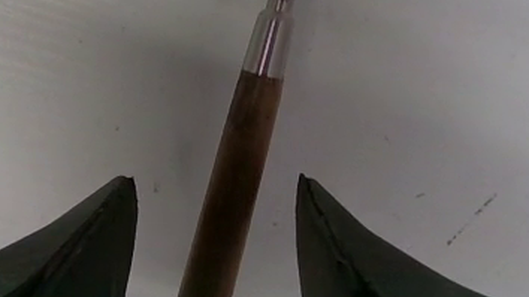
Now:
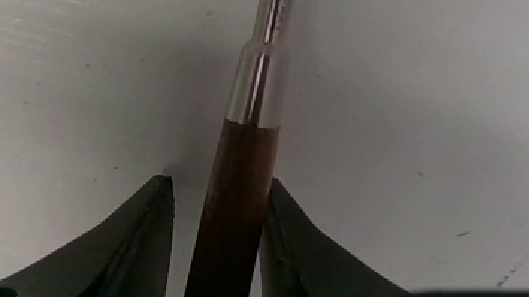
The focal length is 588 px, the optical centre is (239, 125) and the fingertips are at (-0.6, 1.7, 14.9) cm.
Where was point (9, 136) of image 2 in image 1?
[51, 85]
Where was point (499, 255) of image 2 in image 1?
[450, 216]
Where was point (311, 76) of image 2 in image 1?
[304, 51]
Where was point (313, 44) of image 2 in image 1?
[306, 24]
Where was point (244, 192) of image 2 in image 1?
[254, 128]
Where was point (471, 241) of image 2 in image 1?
[427, 201]
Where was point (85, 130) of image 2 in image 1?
[114, 84]
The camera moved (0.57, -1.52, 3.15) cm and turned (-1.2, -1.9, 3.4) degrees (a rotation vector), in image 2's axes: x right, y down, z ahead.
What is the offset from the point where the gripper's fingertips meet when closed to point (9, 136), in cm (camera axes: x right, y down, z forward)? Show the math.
Same point in image 1: (51, 85)
Lens distortion: small
Without the rotation = (51, 85) rotated by (1.2, 1.9, -3.4) degrees = (70, 84)
Parallax in x = 70 − 9 = 61 px
Pixels from centre = 70 − 239 = -169 px
Depth = (focal length × move right − pixels from centre × move ahead) / parallax = (588 × 0.57 − (-169) × 3.15) / 61 = (335.16 − (-532.35)) / 61 = 867.51 / 61 = 14.2 cm
Right of the camera = (x − centre x) × depth / focal length = (9 − 239) × 14.2 / 588 = -5.6 cm
Down from the camera = (y − centre y) × depth / focal length = (136 − 125) × 14.2 / 588 = 0.3 cm
From the fingertips = (right, down, depth) − fingertips = (-5.6, 0.3, 14.2) − (-0.6, 1.7, 14.9) = (-5.0, -1.4, -0.7) cm
If I closed now, would that point be between the fingertips? maybe
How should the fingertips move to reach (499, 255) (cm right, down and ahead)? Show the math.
Same point in image 1: (450, 216)
Lens distortion: small
Without the rotation = (450, 216) rotated by (1.2, 1.9, -3.4) degrees = (476, 191)
Parallax in y = 191 − 255 = -64 px
Pixels from centre = 191 − 125 = 66 px
Depth = (focal length × move down − pixels from centre × move ahead) / parallax = (588 × (-1.52) − 66 × 3.15) / (-64) = (-893.76 − 207.9) / (-64) = -1101.66 / (-64) = 17.2 cm
Right of the camera = (x − centre x) × depth / focal length = (499 − 239) × 17.2 / 588 = 7.6 cm
Down from the camera = (y − centre y) × depth / focal length = (255 − 125) × 17.2 / 588 = 3.8 cm
From the fingertips = (right, down, depth) − fingertips = (7.6, 3.8, 17.2) − (-0.6, 1.7, 14.9) = (8.2, 2.1, 2.3) cm
If I closed now, would that point be between the fingertips? no
